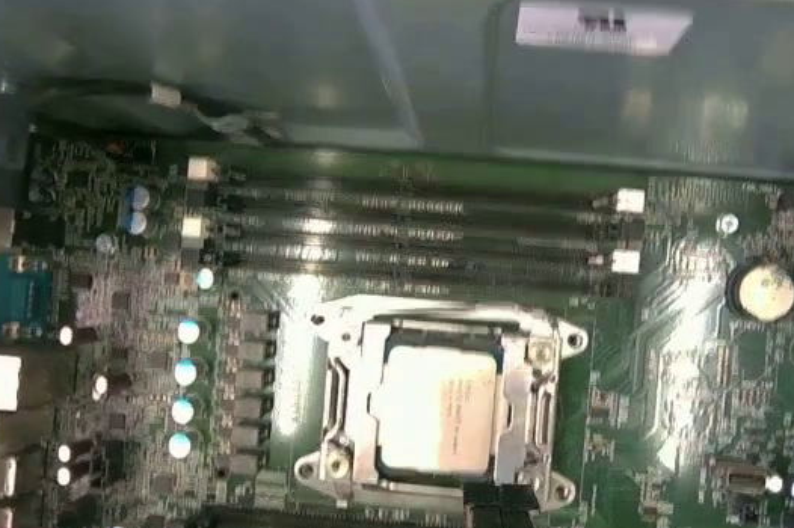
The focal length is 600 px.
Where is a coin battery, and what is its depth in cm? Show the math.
Position in the image: (764, 290)
Endpoints: (754, 318), (770, 260)
Span in pixels = sqrt((770 - 754)**2 + (318 - 260)**2) = 60 px
Physical span ~ 2.2 cm
Depth = focal length * physical span / span in pixels = 600 * 2.2 / 60 = 22.0 cm
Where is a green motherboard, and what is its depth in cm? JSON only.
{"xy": [690, 380], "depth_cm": 21.9}
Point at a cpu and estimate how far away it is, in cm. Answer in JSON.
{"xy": [437, 406], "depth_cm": 21.3}
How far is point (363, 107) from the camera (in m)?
0.179
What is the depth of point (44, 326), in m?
0.222
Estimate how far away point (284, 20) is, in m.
0.120
